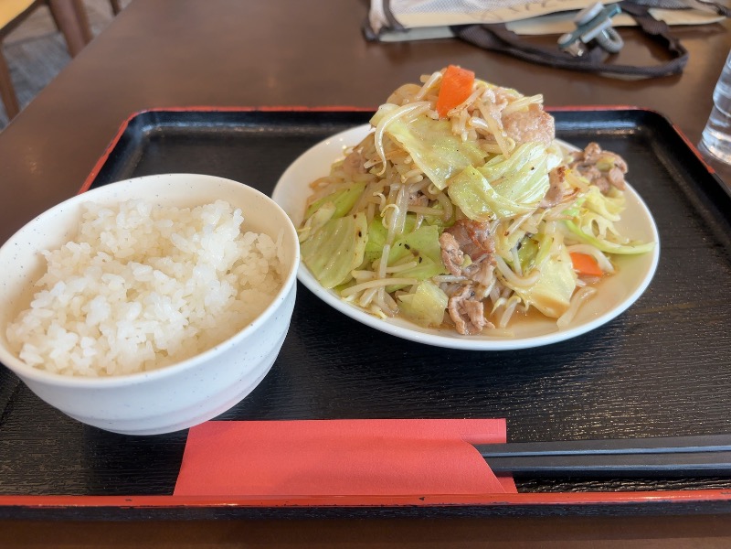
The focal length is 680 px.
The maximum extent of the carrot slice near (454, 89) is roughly 1.2 inches.
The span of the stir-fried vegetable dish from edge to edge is 7.8 inches.
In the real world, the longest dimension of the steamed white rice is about 5.1 inches.
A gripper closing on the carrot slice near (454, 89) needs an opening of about 0.7 inches.
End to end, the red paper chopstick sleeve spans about 5.8 inches.
